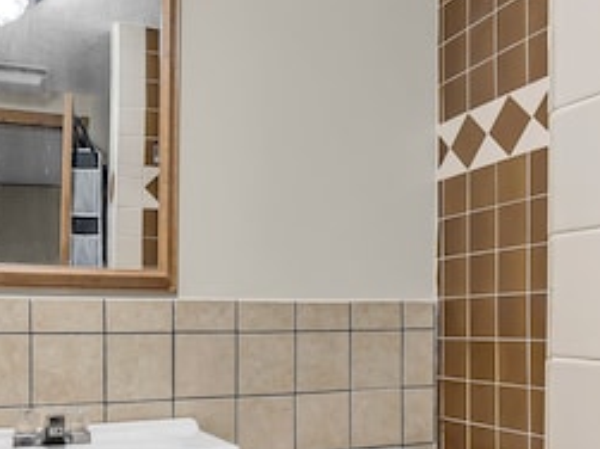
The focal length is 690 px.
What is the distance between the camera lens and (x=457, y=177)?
1.89 metres

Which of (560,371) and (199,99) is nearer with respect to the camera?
(560,371)

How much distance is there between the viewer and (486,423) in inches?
65.9

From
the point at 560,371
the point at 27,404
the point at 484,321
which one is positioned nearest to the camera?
the point at 560,371

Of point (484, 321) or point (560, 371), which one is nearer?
point (560, 371)

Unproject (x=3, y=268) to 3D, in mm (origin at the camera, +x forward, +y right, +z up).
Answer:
(1485, -642, -101)

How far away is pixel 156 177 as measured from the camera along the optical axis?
1653 millimetres

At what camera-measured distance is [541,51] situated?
1.66m

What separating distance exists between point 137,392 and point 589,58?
1.21m

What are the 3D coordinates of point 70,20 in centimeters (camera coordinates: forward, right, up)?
(165, -52, 45)

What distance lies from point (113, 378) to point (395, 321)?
2.49 feet

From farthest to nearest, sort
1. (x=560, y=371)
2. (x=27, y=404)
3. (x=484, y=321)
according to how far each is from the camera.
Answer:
(x=484, y=321) > (x=27, y=404) > (x=560, y=371)

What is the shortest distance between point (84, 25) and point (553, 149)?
1.27 metres

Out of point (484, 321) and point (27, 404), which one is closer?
point (27, 404)

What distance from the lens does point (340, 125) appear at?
188 centimetres

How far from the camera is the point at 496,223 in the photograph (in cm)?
172

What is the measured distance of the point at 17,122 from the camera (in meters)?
1.59

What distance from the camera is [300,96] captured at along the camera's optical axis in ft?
6.04

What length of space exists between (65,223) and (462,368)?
3.45ft

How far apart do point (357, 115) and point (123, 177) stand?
0.65 meters

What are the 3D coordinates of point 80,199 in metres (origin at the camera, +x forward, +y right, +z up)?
(1.60, -0.51, 0.05)

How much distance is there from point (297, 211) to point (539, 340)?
0.67m

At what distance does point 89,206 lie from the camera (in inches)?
63.2
